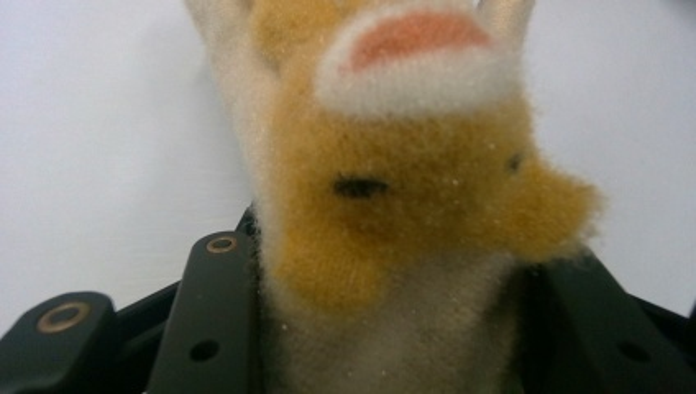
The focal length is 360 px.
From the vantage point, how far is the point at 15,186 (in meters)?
0.128

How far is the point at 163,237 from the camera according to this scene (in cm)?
12.5

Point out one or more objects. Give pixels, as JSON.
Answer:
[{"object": "glove", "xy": [411, 197]}]

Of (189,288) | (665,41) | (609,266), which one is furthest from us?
(665,41)

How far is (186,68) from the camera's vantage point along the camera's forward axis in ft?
0.472

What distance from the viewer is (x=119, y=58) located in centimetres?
14.4

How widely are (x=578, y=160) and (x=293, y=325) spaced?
13.0 cm

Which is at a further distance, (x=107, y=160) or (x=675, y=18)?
(x=675, y=18)

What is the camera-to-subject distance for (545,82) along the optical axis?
0.148 metres

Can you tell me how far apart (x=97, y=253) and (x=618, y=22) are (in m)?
0.233

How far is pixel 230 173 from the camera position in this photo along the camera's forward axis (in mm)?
132

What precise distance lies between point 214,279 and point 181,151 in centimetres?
8.1

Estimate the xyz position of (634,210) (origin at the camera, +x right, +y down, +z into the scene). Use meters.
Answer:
(0.109, 0.005, 0.135)

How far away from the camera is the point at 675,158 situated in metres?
0.142

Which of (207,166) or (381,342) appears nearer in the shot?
(381,342)

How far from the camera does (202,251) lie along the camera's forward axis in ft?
0.260

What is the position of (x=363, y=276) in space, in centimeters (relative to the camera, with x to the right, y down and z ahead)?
(0.3, 1.4, 6.4)

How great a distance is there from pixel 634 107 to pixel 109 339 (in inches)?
7.58
